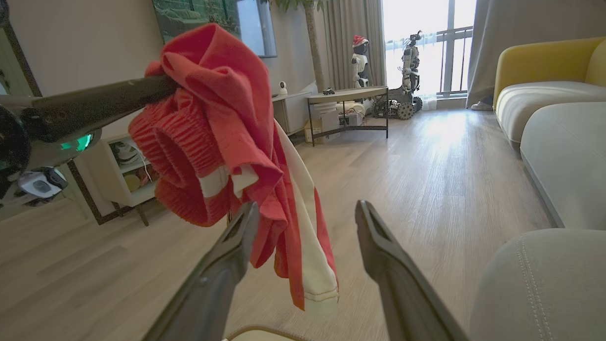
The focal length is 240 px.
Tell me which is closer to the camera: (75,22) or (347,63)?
(75,22)

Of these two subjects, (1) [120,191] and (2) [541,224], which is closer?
(2) [541,224]

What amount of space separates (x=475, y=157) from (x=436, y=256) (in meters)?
1.03

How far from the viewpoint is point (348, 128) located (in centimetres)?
244.6

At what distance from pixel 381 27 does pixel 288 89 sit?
1568 millimetres

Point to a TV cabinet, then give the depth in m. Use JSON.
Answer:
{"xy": [119, 181], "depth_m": 1.305}

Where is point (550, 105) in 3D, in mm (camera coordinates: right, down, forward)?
(1326, -351, 1255)

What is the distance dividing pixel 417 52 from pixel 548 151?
236.2 centimetres

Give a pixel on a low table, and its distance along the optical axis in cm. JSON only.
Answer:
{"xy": [347, 95], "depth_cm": 215.6}

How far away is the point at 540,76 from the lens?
196.4 cm

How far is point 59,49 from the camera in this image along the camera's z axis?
1.21 metres

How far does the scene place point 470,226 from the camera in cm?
93.0

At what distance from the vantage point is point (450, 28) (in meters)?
3.03

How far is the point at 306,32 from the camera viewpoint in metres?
2.99

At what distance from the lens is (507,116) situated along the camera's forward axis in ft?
5.45

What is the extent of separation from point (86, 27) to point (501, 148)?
262.7 cm

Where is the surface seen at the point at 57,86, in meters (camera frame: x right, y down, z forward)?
(-1.266, -0.434, 1.214)

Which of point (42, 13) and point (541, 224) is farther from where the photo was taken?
point (42, 13)

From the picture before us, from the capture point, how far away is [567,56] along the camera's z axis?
5.951ft

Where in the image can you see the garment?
(217, 115)
